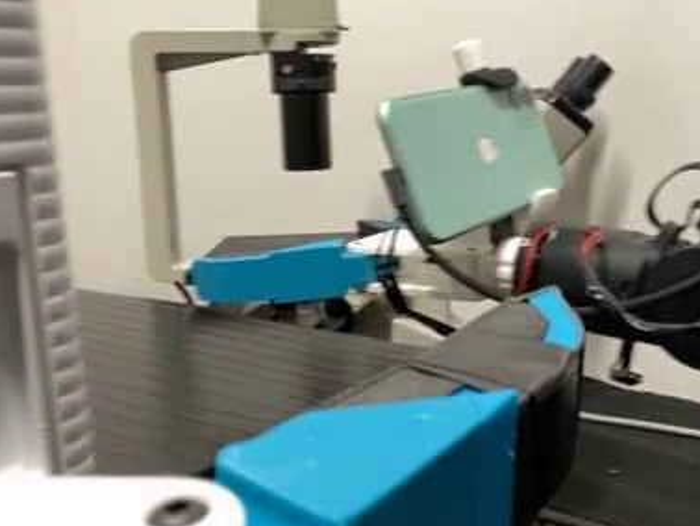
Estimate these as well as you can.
Q1. Depth comparison between pixel 519,165 and pixel 304,206: which is farther?
A1. pixel 304,206

Q2. Distance of pixel 519,165 relative to pixel 695,41, in inches?
A2. 16.1

Q3. pixel 625,156 further from lens than pixel 686,319
Yes or no?
A3. Yes.

Q4. Range to pixel 219,147, in inches?
A4. 43.8

Q5. Which one's nearer, pixel 254,162 or pixel 695,41?
A5. pixel 695,41

Q6. Say how far pixel 219,147 is from pixel 686,319. Answer in inches.
A6. 32.7

Q7. Pixel 625,156 from pixel 304,206, distance, in inches?
A7. 16.3

